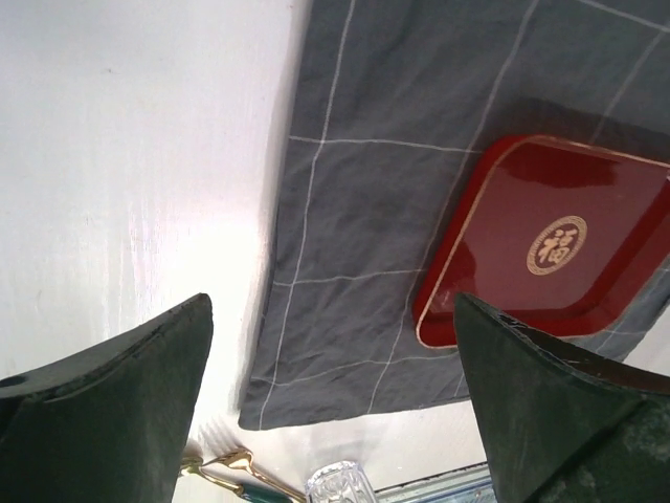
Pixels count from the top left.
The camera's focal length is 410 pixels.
What's the range from the camera to the surface at <120, 393>? [metres] Digits only.
0.087
Along the viewing direction, how far away is the surface at <300, 44>? [metres] Digits only.
0.180
what depth is the surface at <70, 250> at
[metres] Digits only.
0.198
Estimate, in the real 3D scene, the distance from the surface at <446, 427> to the surface at <633, 145>. [metres] Digits only.
0.330
The surface at <198, 29> — depth? [metres] Digits only.
0.165
If you measured straight from the surface at <300, 44> to the surface at <198, 29> with a ruler, what would you get? [metres] Digits only.
0.043
I'd like the distance from the camera to the surface at <277, 351>. [metres] Digits only.
0.271
Estimate how far the surface at <277, 351> lies from the surface at <70, 250> in the physical scene. [metres] Digits only.
0.134
